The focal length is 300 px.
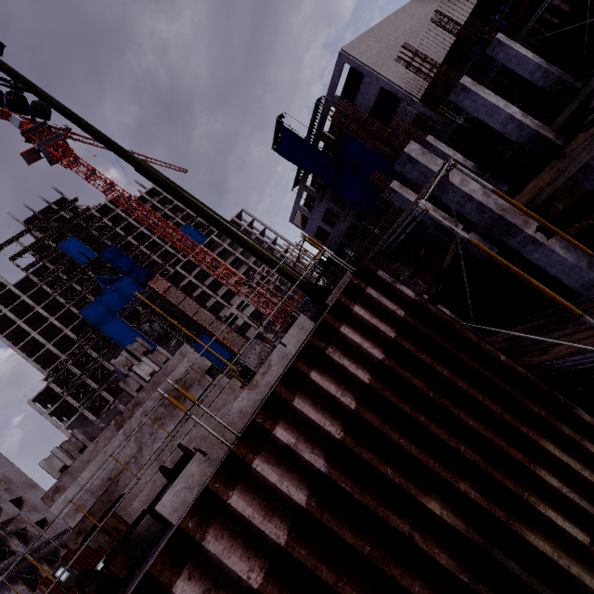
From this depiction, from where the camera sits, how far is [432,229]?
21.4 m

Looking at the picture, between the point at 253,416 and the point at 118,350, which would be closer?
the point at 253,416

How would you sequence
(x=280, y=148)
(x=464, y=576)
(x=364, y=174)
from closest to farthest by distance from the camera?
(x=464, y=576)
(x=364, y=174)
(x=280, y=148)

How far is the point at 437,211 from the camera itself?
1489 centimetres

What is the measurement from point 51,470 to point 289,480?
534 centimetres

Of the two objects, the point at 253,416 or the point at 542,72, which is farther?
the point at 542,72

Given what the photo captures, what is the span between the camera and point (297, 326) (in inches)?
248

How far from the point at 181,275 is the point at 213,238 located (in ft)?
39.3

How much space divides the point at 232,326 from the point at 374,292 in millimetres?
62884

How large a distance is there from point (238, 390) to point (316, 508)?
3996 millimetres

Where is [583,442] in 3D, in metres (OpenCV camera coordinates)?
(5.17, 2.62, 5.36)

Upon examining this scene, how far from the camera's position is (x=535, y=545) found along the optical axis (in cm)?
448

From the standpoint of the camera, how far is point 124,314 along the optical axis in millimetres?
62531

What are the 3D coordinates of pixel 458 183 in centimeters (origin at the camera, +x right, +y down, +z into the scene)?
(441, -311, 812)

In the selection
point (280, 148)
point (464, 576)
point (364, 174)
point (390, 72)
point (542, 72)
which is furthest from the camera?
point (280, 148)

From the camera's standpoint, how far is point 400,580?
3.95 m

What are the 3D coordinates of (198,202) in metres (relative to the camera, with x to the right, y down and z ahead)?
(-2.34, -2.23, 7.04)

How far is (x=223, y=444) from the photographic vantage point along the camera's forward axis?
15.5 feet

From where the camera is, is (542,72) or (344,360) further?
(542,72)

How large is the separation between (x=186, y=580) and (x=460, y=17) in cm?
5135

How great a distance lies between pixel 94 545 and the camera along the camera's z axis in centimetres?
574

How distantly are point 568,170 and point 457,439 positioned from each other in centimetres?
866

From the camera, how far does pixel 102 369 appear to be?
59.9 m
